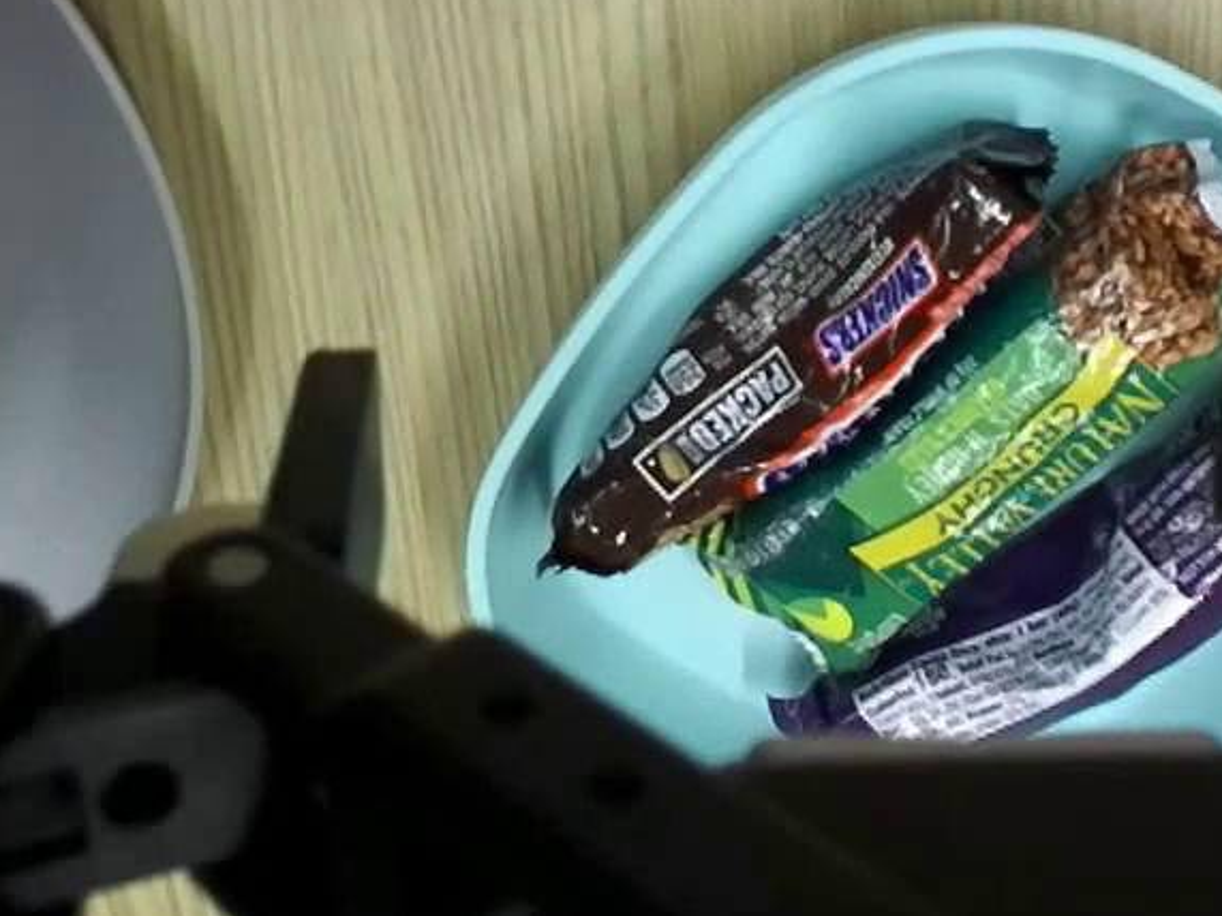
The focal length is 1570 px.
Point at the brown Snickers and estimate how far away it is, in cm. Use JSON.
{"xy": [805, 354], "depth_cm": 30.1}
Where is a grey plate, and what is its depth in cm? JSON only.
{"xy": [22, 180], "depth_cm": 30.5}
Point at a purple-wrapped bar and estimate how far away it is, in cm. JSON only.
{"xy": [1054, 632], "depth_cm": 31.9}
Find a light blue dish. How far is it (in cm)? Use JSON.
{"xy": [557, 418], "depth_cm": 32.3}
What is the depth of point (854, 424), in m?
0.301
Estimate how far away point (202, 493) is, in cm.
34.2
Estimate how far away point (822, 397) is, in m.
0.299
